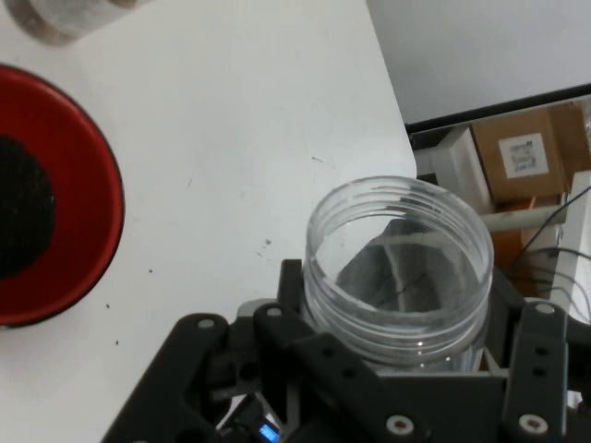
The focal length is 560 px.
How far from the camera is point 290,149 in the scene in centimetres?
64.7

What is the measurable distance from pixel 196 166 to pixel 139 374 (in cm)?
19.2

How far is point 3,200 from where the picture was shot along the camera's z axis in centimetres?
35.3

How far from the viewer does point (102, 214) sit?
0.38 meters

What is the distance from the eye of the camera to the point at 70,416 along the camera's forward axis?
0.40 meters

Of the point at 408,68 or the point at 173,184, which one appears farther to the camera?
the point at 408,68

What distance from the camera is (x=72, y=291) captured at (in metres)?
0.35

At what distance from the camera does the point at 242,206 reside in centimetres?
57.1

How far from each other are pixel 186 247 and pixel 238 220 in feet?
0.25

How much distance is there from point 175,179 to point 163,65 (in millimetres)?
104

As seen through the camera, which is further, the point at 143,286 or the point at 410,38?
the point at 410,38

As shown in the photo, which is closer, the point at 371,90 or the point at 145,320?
the point at 145,320

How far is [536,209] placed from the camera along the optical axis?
1.19 metres

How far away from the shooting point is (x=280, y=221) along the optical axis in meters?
0.62

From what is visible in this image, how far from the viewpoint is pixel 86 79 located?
44.3 centimetres

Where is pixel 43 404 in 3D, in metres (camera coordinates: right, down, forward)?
(-0.174, 0.127, 0.389)

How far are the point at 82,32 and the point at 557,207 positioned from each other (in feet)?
3.36

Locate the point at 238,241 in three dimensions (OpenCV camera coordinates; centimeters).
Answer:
(-5.8, 2.1, 56.1)

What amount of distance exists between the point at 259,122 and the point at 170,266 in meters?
0.20

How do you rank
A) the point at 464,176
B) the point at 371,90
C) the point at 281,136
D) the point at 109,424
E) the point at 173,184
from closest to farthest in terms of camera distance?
the point at 109,424 → the point at 173,184 → the point at 281,136 → the point at 371,90 → the point at 464,176

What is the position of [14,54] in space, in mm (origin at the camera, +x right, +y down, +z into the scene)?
(-199, -117, 397)

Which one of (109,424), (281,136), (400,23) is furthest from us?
(400,23)

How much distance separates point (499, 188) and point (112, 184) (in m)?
1.26
